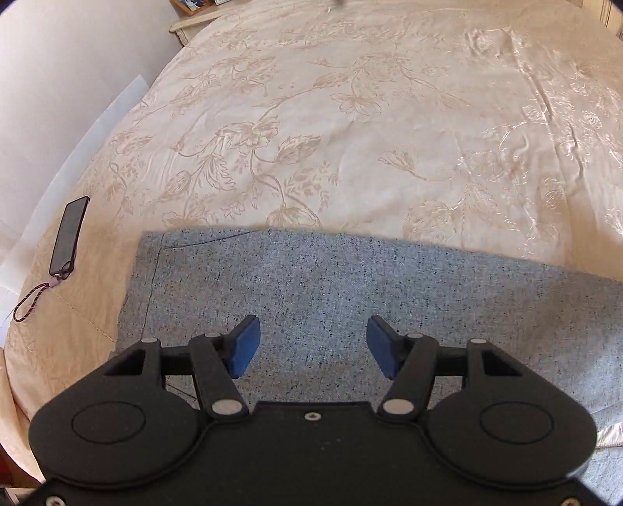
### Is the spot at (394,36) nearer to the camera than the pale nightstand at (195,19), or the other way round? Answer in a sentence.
It looks like the spot at (394,36) is nearer.

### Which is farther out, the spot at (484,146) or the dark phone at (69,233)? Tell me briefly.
Farther: the dark phone at (69,233)

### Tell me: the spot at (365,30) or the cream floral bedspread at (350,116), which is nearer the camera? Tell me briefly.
Should be the cream floral bedspread at (350,116).

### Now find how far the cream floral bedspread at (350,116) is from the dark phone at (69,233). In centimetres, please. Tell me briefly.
About 54 cm.

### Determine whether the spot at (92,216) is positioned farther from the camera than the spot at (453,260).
Yes.

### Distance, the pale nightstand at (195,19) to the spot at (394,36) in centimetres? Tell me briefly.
Best guess: 127 cm.

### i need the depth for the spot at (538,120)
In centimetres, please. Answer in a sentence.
The spot at (538,120) sits about 33 cm away.

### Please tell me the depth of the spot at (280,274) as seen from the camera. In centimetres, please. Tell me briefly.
About 30 cm.

